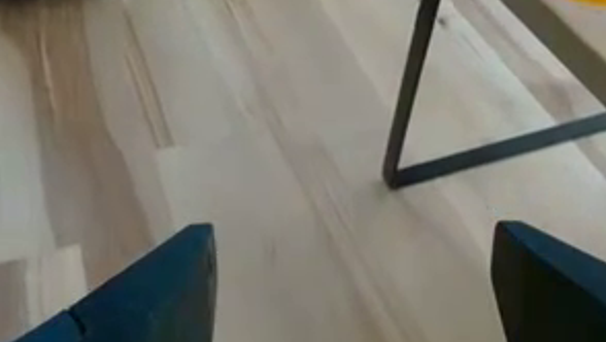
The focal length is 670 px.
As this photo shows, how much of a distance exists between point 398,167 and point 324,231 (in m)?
0.058

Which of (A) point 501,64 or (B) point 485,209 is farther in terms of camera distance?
(A) point 501,64

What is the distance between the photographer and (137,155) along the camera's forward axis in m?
0.347

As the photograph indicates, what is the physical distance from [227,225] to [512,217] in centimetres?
14.2

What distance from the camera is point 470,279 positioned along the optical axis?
0.311 metres

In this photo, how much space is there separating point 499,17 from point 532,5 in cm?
25.6

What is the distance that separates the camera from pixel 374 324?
0.960 feet

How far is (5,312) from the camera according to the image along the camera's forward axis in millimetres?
285

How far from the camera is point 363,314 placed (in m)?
0.295

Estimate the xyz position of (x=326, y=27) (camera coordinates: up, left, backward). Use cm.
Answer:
(9.3, -1.6, -43.1)

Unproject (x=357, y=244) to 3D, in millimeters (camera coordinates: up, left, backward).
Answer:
(-34, -26, -320)

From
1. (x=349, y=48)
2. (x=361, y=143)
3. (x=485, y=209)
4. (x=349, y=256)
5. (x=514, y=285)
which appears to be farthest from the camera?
(x=349, y=48)

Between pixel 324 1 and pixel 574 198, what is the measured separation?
8.19 inches

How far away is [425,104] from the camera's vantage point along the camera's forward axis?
15.28 inches

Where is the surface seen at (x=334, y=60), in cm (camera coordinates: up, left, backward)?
(6.8, -2.0, -40.9)

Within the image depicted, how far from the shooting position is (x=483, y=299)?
11.96 inches

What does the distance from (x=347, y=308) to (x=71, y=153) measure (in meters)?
0.163

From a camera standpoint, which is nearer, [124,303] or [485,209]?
[124,303]

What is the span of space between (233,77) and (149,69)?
50 millimetres

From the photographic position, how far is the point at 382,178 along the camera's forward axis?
348 millimetres

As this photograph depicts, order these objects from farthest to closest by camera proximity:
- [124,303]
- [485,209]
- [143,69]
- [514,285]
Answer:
[143,69] > [485,209] > [514,285] > [124,303]

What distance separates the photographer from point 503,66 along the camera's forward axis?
414 millimetres
